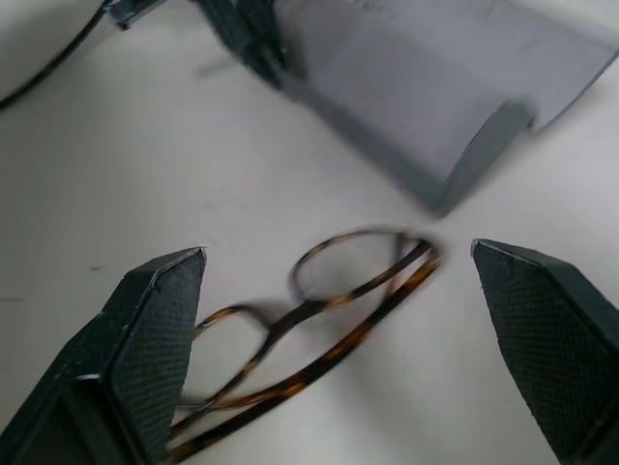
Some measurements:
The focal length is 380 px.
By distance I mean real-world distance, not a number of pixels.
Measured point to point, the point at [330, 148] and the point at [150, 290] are 14.8cm apart.
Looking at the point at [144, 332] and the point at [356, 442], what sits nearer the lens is the point at [144, 332].
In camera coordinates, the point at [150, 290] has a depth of 7.0cm.
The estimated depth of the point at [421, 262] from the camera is 15.9cm.
